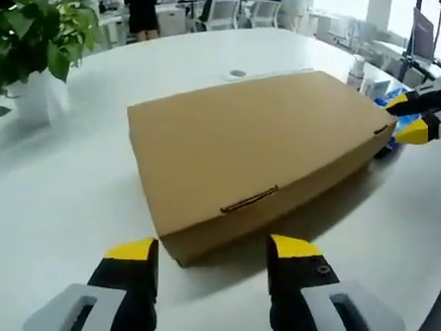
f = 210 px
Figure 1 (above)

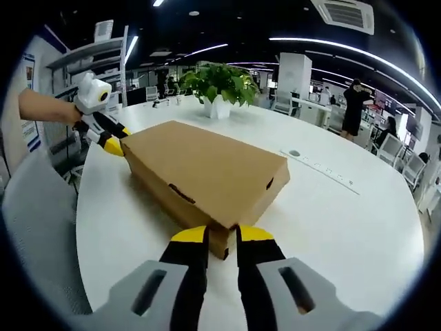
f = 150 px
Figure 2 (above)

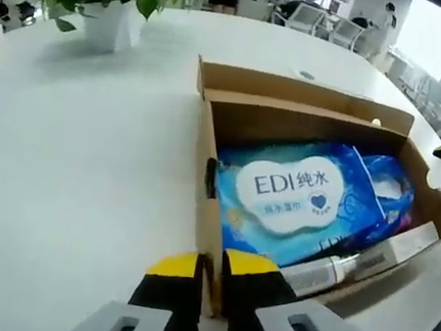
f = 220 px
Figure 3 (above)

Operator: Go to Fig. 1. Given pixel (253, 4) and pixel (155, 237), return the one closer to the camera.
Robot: I'd say pixel (155, 237).
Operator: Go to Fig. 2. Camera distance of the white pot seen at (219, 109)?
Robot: Estimated at 27.3 inches.
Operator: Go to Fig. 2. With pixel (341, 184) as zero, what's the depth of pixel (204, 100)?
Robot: Pixel (204, 100) is farther by 16.1 inches.
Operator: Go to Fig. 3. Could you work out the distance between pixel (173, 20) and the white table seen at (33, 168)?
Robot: Estimated: 26.4 inches.
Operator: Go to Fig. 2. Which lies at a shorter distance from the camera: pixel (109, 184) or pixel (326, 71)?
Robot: Pixel (109, 184) is closer to the camera.
